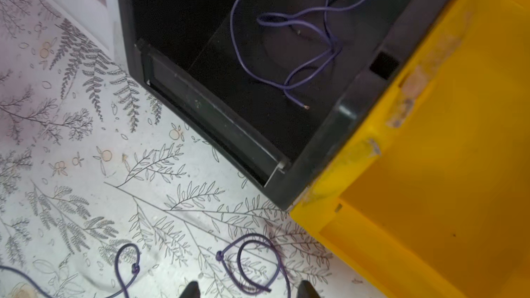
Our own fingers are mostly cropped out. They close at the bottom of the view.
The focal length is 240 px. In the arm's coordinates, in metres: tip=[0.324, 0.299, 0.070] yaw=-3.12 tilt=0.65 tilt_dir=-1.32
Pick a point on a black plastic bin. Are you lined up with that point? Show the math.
Black plastic bin: at (190, 48)
Going straight down, the gripper lands at: (265, 263)
Gap right in the image ~ -0.047 m
Gap up in the image ~ 0.131 m
Image right, in the arm's axes = (cos(yaw), sin(yaw)) = (cos(-3.12), sin(-3.12)) = (-1.000, -0.022)
Image up, in the arm's axes = (-sin(yaw), cos(yaw)) = (0.022, -1.000)
Move = gap right * image right + gap up * image up = -0.047 * (-1.000, -0.022) + 0.131 * (0.022, -1.000) = (0.050, -0.130) m
New position = tip + move = (0.324, 0.299) + (0.050, -0.130) = (0.374, 0.169) m
Length of the move = sqrt(0.050**2 + (-0.130)**2) = 0.139 m
Lined up (within 0.02 m)? 0.139 >= 0.02, so no
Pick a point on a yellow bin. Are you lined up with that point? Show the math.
Yellow bin: at (448, 202)
Going straight down, the gripper lands at: (265, 263)
Gap right in the image ~ 0.104 m
Gap up in the image ~ 0.036 m
Image right, in the arm's axes = (cos(yaw), sin(yaw)) = (cos(-3.12), sin(-3.12)) = (-1.000, -0.022)
Image up, in the arm's axes = (-sin(yaw), cos(yaw)) = (0.022, -1.000)
Move = gap right * image right + gap up * image up = 0.104 * (-1.000, -0.022) + 0.036 * (0.022, -1.000) = (-0.103, -0.038) m
New position = tip + move = (0.324, 0.299) + (-0.103, -0.038) = (0.221, 0.261) m
Length of the move = sqrt((-0.103)**2 + (-0.038)**2) = 0.110 m
Lined up (within 0.02 m)? 0.110 >= 0.02, so no
